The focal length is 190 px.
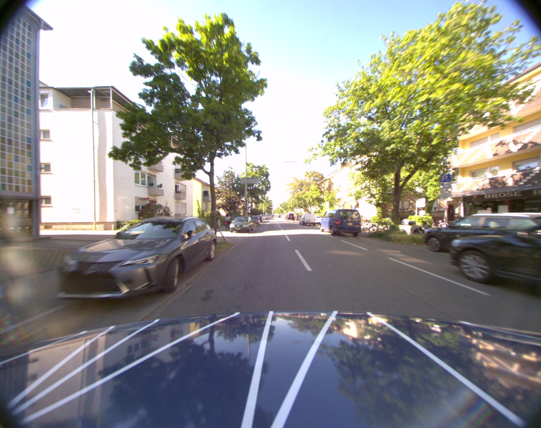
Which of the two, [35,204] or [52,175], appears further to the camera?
[52,175]

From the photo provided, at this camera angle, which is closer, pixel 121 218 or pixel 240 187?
pixel 121 218

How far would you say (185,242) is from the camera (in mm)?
4531

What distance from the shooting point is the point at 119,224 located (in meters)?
16.9

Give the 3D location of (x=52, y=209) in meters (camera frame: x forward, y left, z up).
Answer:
(16.17, 18.68, 0.53)

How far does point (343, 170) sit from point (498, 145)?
33.2m

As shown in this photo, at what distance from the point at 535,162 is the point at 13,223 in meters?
33.0

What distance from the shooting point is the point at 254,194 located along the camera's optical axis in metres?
25.1

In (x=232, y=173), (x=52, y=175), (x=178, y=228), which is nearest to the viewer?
(x=178, y=228)

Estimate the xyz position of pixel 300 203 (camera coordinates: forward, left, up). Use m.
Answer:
(50.82, -7.79, 3.29)

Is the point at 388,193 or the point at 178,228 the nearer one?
the point at 178,228

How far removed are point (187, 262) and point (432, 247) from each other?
31.7 feet

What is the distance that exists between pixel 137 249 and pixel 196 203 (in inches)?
1381

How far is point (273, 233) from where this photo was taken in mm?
15631

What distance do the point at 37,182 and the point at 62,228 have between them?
8.27 meters

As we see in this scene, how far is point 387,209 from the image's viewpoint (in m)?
30.7

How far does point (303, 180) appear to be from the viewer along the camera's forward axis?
56.4 m

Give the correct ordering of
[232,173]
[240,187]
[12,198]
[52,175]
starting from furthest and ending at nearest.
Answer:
[232,173] > [240,187] > [52,175] > [12,198]

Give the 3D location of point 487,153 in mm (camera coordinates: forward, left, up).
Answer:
(15597, -17719, 5162)

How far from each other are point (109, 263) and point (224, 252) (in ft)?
17.6

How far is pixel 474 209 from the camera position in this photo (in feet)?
60.6

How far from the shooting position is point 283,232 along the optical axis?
645 inches

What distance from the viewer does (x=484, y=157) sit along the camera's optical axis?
15836mm
